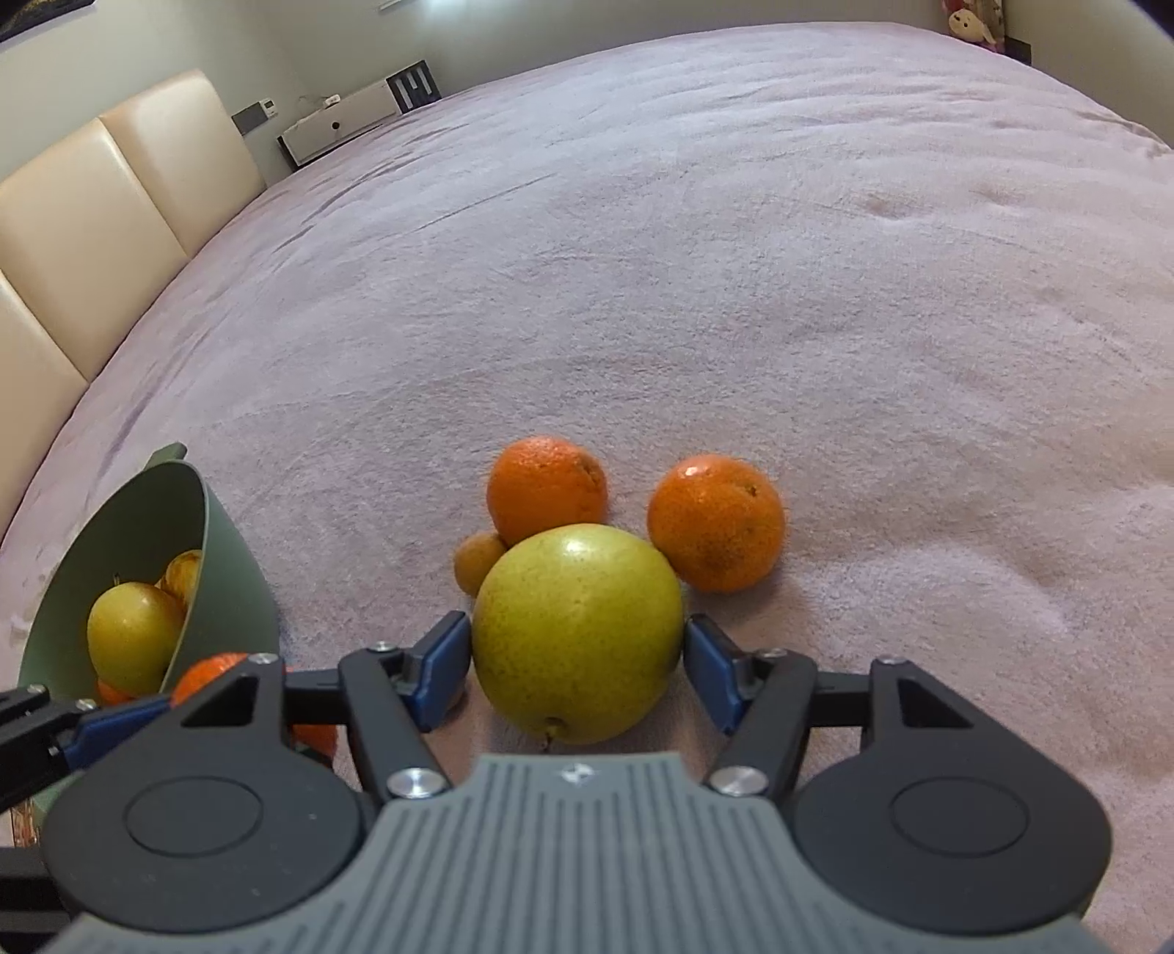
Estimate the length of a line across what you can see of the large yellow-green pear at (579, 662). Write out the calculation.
True size ≈ 5.6 cm
Edge pixels: (574, 525), (582, 744)
Size in pixels = √((582 - 574)² + (744 - 525)²) = 219 px
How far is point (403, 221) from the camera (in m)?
0.537
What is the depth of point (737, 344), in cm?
25.3
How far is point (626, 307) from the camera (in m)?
0.299
